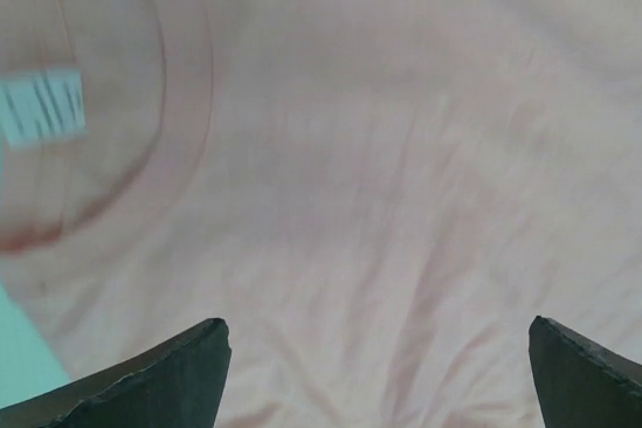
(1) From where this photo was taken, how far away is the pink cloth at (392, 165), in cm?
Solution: about 25.9 cm
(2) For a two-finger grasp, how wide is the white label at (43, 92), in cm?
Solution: about 3.4 cm
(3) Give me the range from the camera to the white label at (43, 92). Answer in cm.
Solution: about 21.8 cm
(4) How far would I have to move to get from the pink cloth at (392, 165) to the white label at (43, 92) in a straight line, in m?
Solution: about 0.159 m
